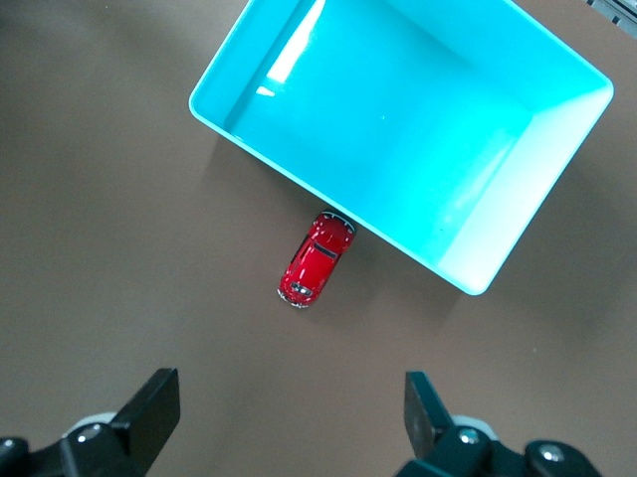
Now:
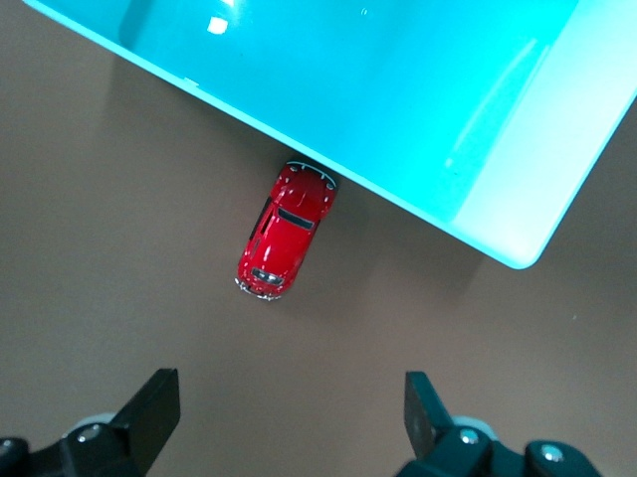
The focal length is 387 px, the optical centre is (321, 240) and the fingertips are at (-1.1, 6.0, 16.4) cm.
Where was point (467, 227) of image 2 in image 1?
[447, 268]
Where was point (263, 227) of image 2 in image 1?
[301, 255]
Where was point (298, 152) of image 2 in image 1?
[330, 206]
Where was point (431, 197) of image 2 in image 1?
[422, 244]
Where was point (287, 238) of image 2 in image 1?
[317, 263]
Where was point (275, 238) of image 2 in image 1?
[309, 263]
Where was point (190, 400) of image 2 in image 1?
[229, 383]
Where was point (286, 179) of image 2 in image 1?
[320, 223]
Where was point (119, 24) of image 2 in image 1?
[226, 116]
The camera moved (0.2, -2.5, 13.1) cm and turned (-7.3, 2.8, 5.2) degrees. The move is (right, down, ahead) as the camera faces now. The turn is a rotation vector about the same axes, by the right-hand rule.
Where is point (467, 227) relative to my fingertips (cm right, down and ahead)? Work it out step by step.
Same point in image 1: (447, 268)
Lens distortion: small
With the camera's turn undone = (447, 268) rotated by (7.3, -2.8, -5.2) degrees = (426, 208)
Shift in x = 426 − 467 = -41 px
Pixels from centre = 426 − 321 = 105 px
Depth = (focal length × move right − pixels from centre × move ahead) / shift = (387 × 0.2 − 105 × 13.1) / (-41) = (77.4 − 1375.5) / (-41) = -1298.1 / (-41) = 31.7 cm
Right of the camera = (x − centre x) × depth / focal length = (467 − 321) × 31.7 / 387 = 12.0 cm
Down from the camera = (y − centre y) × depth / focal length = (227 − 240) × 31.7 / 387 = -1.1 cm
Offset = (right, down, depth) − fingertips = (12.0, -1.1, 31.7) − (-1.1, 6.0, 16.4) = (13.1, -7.1, 15.3) cm
Between the fingers? no
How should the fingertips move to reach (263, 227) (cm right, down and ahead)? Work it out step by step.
Same point in image 1: (301, 255)
Lens distortion: small
With the camera's turn undone = (301, 255) rotated by (7.3, -2.8, -5.2) degrees = (281, 208)
Shift in y = 208 − 227 = -19 px
Pixels from centre = 208 − 240 = -32 px
Depth = (focal length × move down − pixels from centre × move ahead) / shift = (387 × (-2.5) − (-32) × 13.1) / (-19) = (-967.5 − (-419.2)) / (-19) = -548.3 / (-19) = 28.9 cm
Right of the camera = (x − centre x) × depth / focal length = (263 − 321) × 28.9 / 387 = -4.3 cm
Down from the camera = (y − centre y) × depth / focal length = (227 − 240) × 28.9 / 387 = -1.0 cm
Offset = (right, down, depth) − fingertips = (-4.3, -1.0, 28.9) − (-1.1, 6.0, 16.4) = (-3.2, -7.0, 12.5) cm
Between the fingers? no
